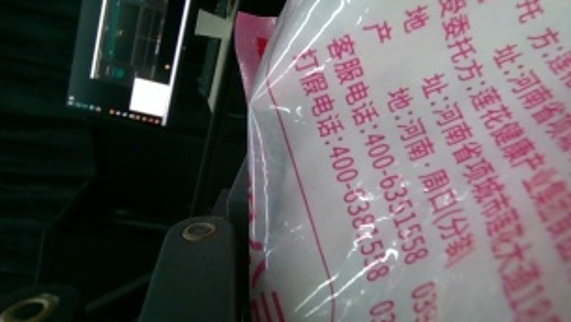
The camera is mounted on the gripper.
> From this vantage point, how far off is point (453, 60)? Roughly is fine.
~3 inches.
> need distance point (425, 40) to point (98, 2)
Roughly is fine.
~69 inches.
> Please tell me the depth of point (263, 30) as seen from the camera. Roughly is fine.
~6 inches.
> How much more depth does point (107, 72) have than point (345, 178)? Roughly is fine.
~61 inches.
